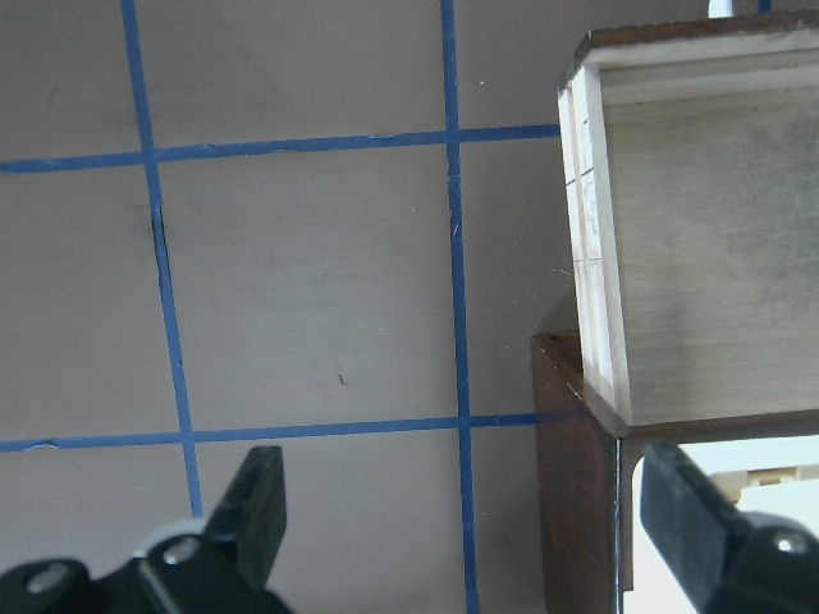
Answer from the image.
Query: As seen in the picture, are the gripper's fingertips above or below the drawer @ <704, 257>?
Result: below
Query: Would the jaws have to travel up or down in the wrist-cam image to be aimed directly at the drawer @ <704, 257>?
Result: up
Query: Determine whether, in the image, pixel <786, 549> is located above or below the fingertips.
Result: below
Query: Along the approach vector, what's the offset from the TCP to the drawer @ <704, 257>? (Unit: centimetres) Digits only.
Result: 22.0
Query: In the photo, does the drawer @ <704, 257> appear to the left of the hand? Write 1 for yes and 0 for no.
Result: 0
